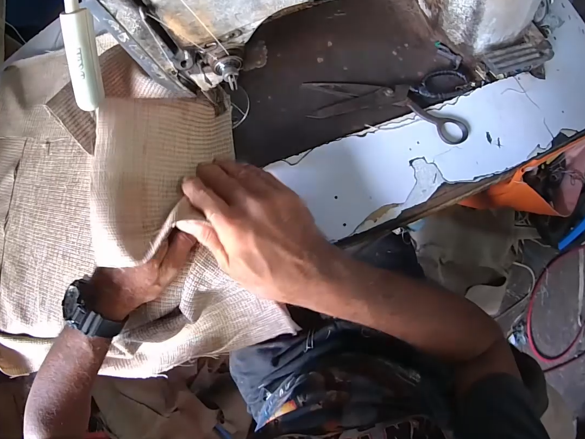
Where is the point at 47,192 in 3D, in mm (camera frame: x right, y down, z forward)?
(-336, -34, 371)

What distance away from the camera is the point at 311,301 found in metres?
0.28

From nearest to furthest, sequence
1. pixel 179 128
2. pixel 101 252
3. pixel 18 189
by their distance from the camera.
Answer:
pixel 101 252 → pixel 179 128 → pixel 18 189

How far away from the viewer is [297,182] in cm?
33.9

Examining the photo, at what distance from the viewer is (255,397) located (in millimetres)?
523

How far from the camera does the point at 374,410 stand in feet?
1.13

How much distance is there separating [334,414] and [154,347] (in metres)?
0.27

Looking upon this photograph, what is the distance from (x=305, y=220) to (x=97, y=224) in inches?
7.29

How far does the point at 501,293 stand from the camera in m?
0.97

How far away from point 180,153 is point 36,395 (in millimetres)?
324

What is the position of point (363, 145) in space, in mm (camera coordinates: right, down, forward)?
(75, -75, 335)

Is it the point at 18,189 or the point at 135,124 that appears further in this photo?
the point at 18,189

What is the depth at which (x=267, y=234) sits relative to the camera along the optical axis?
262 millimetres

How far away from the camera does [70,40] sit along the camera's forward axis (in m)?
0.17

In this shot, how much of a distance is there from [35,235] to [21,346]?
206 mm

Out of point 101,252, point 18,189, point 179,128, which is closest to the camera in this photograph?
point 101,252

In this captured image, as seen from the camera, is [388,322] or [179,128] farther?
[179,128]

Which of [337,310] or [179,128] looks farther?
[179,128]

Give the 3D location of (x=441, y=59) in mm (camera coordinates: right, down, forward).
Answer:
(187, -185, 341)

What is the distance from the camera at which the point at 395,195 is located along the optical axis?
0.33 meters

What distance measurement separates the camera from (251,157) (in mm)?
346

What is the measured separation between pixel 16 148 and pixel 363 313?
21.31 inches

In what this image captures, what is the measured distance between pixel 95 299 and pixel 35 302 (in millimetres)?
174
